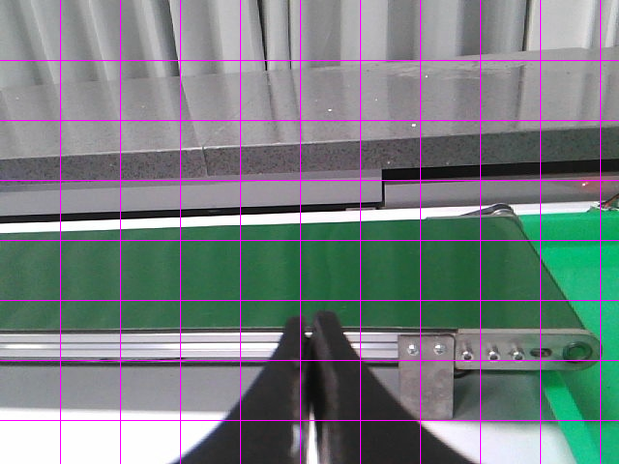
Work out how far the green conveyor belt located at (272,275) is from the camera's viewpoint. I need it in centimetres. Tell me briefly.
Roughly 36.2 centimeters.

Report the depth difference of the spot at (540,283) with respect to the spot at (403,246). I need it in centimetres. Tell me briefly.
I'd say -6.1 centimeters.

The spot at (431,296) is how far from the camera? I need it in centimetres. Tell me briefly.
The depth is 32.2 centimeters.

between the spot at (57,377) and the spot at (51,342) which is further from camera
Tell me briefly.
The spot at (57,377) is the farther one.

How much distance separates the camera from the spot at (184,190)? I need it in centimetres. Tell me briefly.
The camera is 64.1 centimeters from the spot at (184,190).

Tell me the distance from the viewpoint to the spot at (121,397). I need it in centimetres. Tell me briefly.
Depth: 36.3 centimeters.

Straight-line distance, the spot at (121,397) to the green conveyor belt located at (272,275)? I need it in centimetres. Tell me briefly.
I get 14.6 centimeters.

